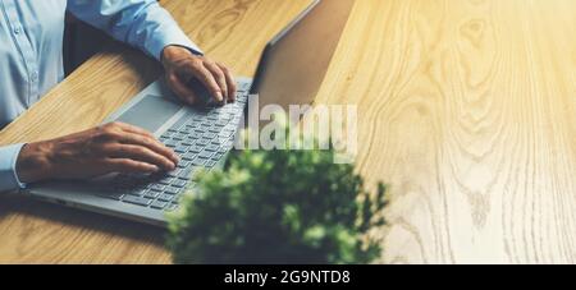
Between the laptop trackpad seen at 151,113 and the green plant seen at 278,213, the object deeper in the scene is the laptop trackpad.
